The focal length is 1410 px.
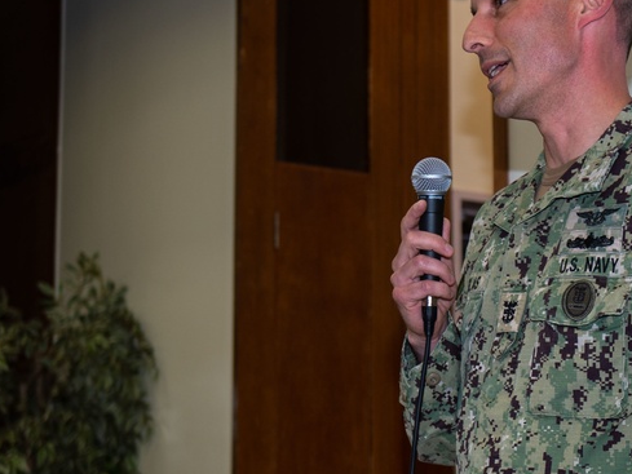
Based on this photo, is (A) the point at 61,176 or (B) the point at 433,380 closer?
(B) the point at 433,380

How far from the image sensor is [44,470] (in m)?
5.01

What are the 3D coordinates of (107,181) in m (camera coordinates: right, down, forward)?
(-0.85, -0.23, 5.80)

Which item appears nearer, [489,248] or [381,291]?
[489,248]

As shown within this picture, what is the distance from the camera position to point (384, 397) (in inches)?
200

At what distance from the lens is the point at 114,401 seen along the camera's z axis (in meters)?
5.14

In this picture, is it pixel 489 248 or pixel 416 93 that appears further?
pixel 416 93

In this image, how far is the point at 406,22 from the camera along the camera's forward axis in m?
5.39

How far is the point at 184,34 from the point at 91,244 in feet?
3.39

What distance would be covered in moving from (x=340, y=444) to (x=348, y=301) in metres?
0.51

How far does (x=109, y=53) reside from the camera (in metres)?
5.95

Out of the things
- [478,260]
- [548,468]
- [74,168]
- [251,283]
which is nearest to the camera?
[548,468]

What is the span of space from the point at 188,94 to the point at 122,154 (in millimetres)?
562

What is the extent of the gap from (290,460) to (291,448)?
0.04 m

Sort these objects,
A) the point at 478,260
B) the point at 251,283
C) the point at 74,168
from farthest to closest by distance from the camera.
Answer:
the point at 74,168
the point at 251,283
the point at 478,260

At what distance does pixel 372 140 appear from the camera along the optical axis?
17.2ft

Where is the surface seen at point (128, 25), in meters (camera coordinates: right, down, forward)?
(-0.77, -0.87, 5.83)

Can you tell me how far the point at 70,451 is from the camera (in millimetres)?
5051

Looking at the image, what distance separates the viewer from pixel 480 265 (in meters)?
1.95

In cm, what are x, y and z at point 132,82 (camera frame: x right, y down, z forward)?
(-74, -62, 572)

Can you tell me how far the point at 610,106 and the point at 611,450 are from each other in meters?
0.50

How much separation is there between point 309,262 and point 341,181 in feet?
1.14

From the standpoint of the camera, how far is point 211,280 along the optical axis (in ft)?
16.4
